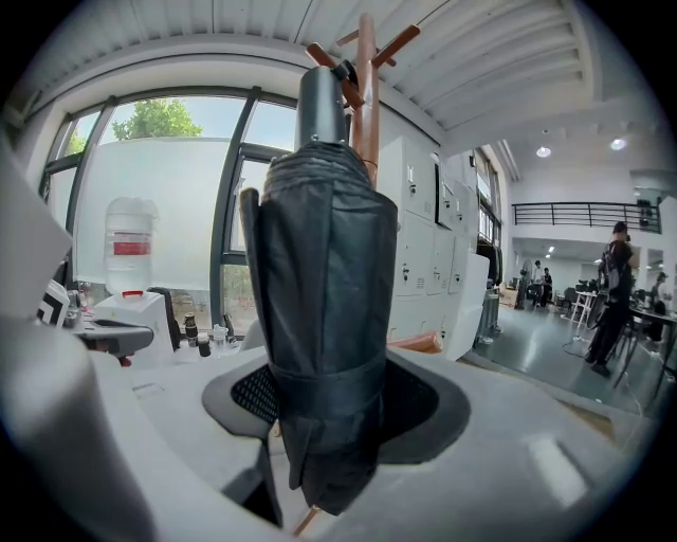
Q: Hey, which is nearer the camera, pixel (451,260) or the folded umbrella at (324,275)?
A: the folded umbrella at (324,275)
Q: Please determine whether pixel (427,201) is closer to the camera than pixel (267,277). Answer yes or no.
A: no
Q: Work out how far pixel (319,373) is from the camera's viewpoint.
A: 6.2 centimetres
Q: Which object lies further away from the lens, pixel (457,291) or pixel (324,360)?
A: pixel (457,291)
Q: Range to pixel (458,357)?
A: 123.4 centimetres
